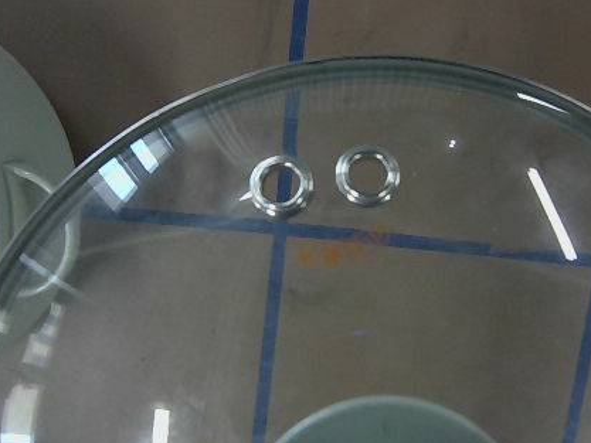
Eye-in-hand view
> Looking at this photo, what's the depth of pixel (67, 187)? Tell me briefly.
From the viewpoint of this photo, pixel (67, 187) is 214 millimeters away.
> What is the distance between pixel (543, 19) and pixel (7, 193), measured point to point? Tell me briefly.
The segment joining pixel (543, 19) and pixel (7, 193) has a length of 352 millimeters.
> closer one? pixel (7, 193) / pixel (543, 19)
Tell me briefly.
In the comparison between pixel (7, 193) and pixel (543, 19), the closer to the camera is pixel (7, 193).
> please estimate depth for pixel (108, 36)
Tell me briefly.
The estimated depth of pixel (108, 36) from the camera is 459 millimeters.
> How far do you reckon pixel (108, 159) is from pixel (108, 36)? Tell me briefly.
From pixel (108, 159) to pixel (108, 36) it is 276 millimeters.
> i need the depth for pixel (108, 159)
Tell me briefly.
The camera is separated from pixel (108, 159) by 213 millimeters.
